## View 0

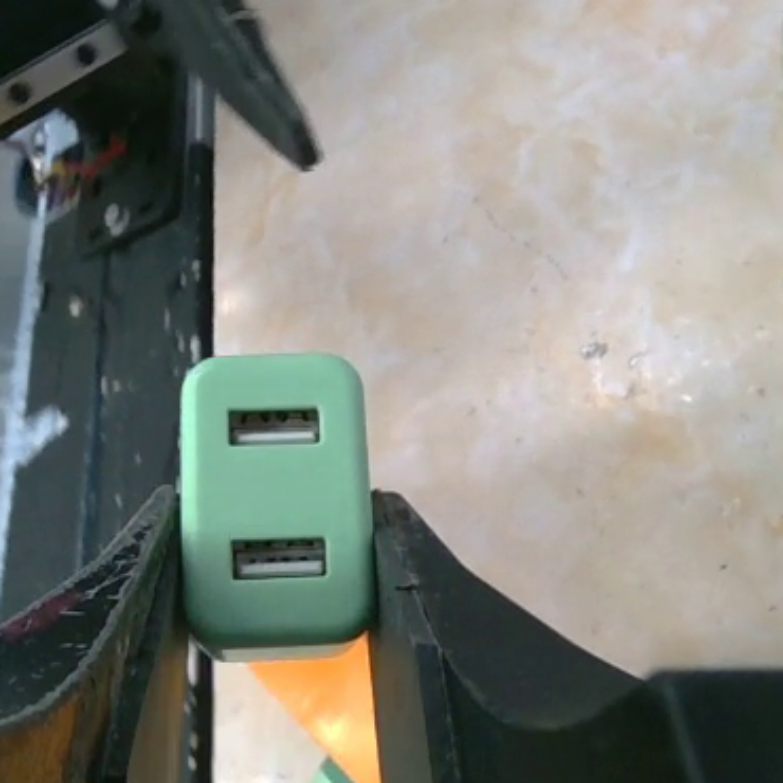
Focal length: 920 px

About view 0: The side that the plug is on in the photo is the left.
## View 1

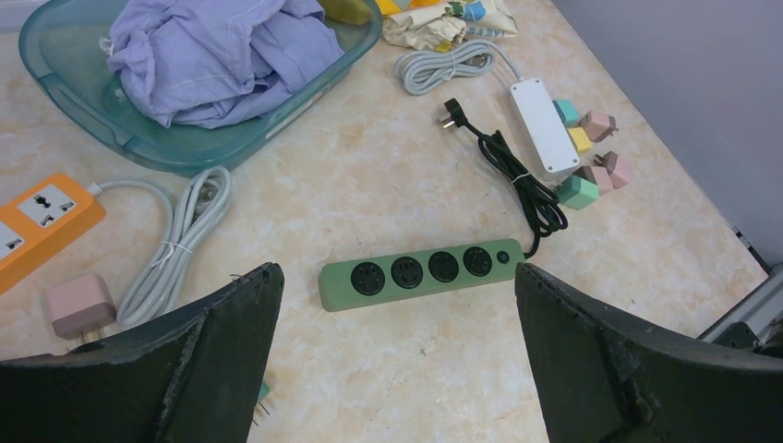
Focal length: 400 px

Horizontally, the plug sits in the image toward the right.
